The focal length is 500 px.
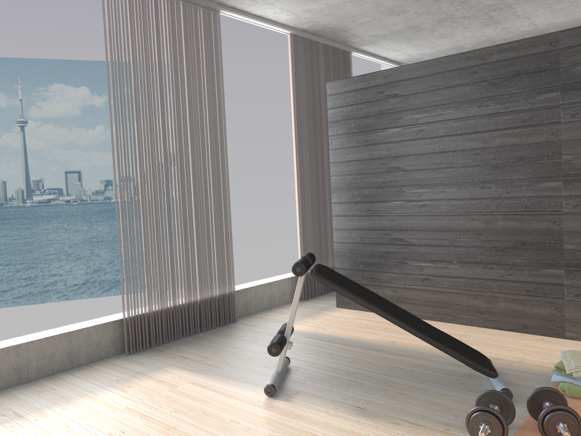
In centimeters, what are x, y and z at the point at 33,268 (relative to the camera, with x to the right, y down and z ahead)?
(-1548, 303, 3033)

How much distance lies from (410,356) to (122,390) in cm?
184

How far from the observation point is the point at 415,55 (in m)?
6.35

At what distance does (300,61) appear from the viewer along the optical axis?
5181 millimetres

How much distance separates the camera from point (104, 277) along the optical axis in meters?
31.7

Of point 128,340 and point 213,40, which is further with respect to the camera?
point 213,40

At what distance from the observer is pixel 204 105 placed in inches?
166

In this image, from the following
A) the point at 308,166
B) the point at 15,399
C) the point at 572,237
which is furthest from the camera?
the point at 308,166

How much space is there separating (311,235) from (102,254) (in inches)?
1140

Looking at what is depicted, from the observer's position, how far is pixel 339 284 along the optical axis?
9.17 feet

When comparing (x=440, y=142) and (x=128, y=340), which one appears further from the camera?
(x=440, y=142)

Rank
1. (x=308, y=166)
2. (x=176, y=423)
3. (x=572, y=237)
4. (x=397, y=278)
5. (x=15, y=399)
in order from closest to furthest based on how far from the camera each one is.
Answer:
(x=176, y=423), (x=15, y=399), (x=572, y=237), (x=397, y=278), (x=308, y=166)

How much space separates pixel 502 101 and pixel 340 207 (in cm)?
169

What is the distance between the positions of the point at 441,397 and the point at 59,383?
232cm

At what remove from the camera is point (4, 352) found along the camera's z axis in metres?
3.11

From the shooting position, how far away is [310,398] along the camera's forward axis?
2756 mm

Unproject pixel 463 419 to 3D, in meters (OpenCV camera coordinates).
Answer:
(0.84, 0.97, 2.43)

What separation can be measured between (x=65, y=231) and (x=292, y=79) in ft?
96.1

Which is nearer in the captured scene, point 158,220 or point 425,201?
point 158,220

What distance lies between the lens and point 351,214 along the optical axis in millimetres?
4661

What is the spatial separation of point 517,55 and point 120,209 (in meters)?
3.08

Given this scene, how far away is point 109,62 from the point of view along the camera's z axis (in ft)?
103

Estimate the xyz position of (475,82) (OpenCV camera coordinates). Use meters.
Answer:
(1.41, -1.04, 3.83)
